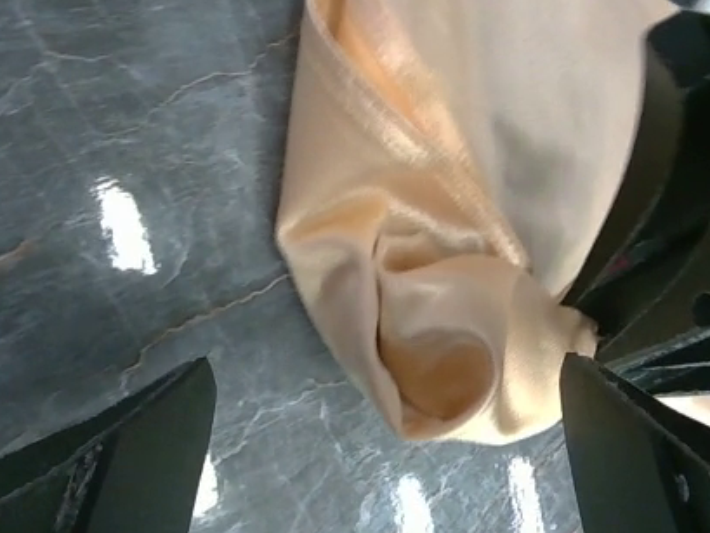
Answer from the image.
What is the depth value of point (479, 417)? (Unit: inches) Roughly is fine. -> 6
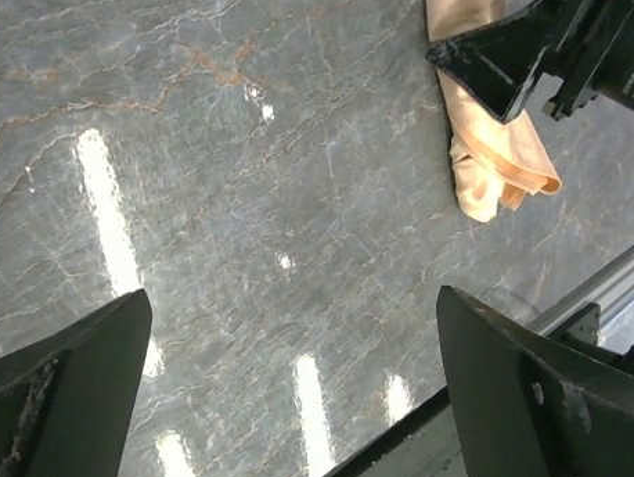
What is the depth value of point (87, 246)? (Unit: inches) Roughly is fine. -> 10
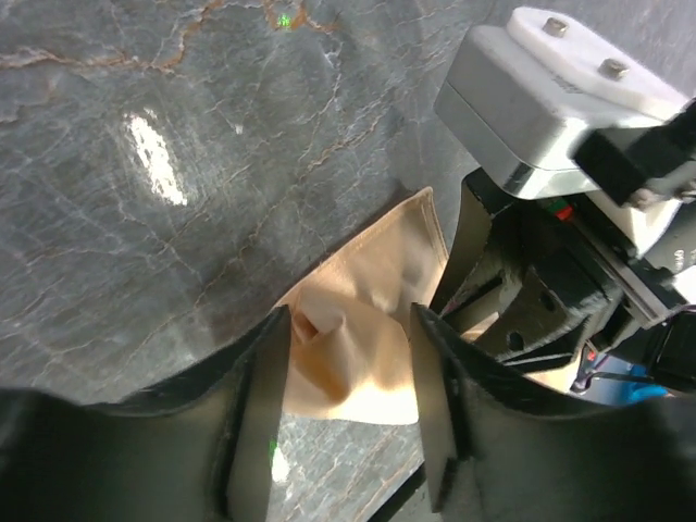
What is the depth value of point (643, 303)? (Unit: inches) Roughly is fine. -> 5
